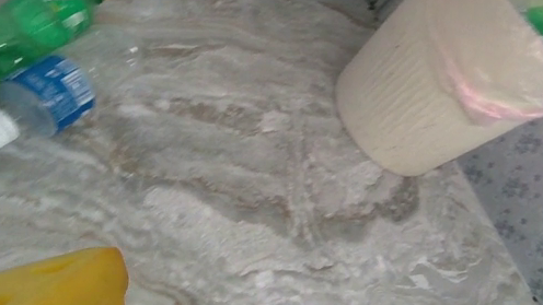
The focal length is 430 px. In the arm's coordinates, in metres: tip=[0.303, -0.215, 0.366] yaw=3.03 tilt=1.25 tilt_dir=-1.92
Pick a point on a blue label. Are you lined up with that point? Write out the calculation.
Blue label: at (56, 80)
Going straight down, the gripper lands: below the picture
Gap right in the picture ~ -0.106 m
Gap up in the picture ~ 0.228 m
Picture right, in the arm's axes = (cos(yaw), sin(yaw)) = (cos(3.03), sin(3.03)) = (-0.994, 0.111)
Picture up, in the arm's axes = (-sin(yaw), cos(yaw)) = (-0.111, -0.994)
Move = gap right * picture right + gap up * picture up = -0.106 * (-0.994, 0.111) + 0.228 * (-0.111, -0.994) = (0.080, -0.238) m
Goal = tip + move = (0.303, -0.215) + (0.080, -0.238) = (0.383, -0.453) m
Distance to move = sqrt(0.080**2 + (-0.238)**2) = 0.251 m
Lined up (within 0.02 m)? 0.251 >= 0.02, so no
